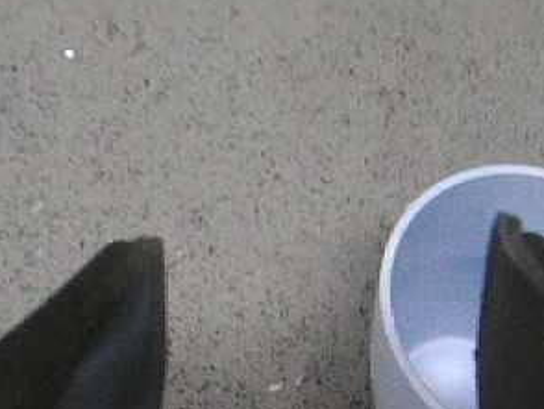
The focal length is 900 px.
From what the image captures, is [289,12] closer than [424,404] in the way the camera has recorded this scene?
No

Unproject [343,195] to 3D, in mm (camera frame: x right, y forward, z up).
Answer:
(28, 362, 4)

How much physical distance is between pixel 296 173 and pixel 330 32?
74 mm

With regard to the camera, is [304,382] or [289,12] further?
[289,12]

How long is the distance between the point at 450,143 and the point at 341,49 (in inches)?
2.56

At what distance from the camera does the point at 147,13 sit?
40.2cm

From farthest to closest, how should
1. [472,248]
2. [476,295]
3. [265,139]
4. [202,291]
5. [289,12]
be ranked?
[289,12] → [265,139] → [202,291] → [476,295] → [472,248]

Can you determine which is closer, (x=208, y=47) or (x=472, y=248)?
(x=472, y=248)

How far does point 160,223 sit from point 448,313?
0.114m

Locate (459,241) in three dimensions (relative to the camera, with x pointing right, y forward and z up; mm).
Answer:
(58, 282, -11)

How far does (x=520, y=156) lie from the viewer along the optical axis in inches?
14.65

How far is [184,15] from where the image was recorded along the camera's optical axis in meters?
0.402

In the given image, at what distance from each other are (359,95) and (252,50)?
0.169 ft

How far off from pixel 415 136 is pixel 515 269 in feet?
0.894

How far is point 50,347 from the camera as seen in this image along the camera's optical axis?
90 mm

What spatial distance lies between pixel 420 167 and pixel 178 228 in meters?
0.100

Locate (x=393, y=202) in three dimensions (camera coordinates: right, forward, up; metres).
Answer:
(0.048, 0.361, 0.001)

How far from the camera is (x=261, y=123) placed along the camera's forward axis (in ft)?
1.236

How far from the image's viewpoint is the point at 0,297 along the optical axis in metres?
0.342

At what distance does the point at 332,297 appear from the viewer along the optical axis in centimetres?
34.4

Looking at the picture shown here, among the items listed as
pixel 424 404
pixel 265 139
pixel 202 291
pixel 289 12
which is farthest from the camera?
pixel 289 12

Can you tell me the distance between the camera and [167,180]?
14.33 inches

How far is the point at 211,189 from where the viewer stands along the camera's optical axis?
1.190 feet
